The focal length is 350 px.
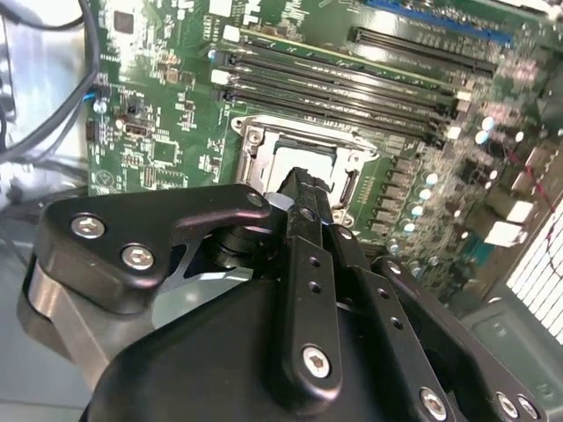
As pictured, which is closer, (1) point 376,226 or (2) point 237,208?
(2) point 237,208

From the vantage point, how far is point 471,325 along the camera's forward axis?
0.246m

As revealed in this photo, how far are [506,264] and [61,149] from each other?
0.333m

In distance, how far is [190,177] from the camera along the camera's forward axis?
245 mm

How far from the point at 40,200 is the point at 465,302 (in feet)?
1.122

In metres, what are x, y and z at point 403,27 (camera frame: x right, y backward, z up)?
(0.073, -0.204, 0.107)

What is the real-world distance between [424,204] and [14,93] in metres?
0.294

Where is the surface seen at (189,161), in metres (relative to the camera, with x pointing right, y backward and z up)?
(-0.062, -0.240, 0.033)

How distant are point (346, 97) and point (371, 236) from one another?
0.111 meters

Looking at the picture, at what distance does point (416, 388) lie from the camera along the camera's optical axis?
0.065 metres

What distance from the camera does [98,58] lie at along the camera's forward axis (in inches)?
7.78

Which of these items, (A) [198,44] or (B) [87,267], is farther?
(A) [198,44]

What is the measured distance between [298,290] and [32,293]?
56 mm

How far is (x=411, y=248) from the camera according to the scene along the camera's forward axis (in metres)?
0.281

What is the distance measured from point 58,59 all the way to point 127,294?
0.720 feet

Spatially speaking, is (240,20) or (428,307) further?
(240,20)

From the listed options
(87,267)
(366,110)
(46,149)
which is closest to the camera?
(87,267)

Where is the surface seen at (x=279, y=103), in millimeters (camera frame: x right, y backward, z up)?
(0, -221, 67)

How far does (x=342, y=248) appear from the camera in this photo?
0.372 ft

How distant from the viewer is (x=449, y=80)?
0.219 meters

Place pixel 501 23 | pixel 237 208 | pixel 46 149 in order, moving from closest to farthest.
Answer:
1. pixel 237 208
2. pixel 501 23
3. pixel 46 149

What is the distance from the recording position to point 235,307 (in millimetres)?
75

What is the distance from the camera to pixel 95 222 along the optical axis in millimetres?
71
